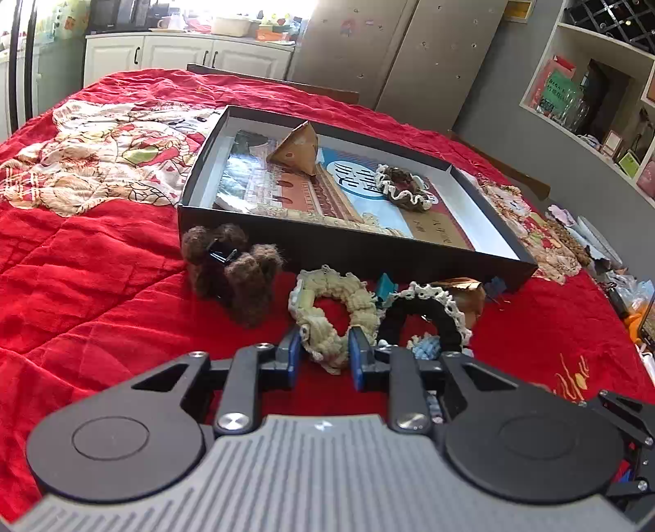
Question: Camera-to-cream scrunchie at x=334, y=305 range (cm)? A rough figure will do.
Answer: 19 centimeters

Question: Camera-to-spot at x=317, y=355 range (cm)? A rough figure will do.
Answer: 15 centimeters

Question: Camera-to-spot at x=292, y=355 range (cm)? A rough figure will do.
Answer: 10 centimeters

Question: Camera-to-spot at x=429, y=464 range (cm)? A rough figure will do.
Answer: 5 centimeters

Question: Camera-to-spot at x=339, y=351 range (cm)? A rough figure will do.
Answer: 15 centimeters

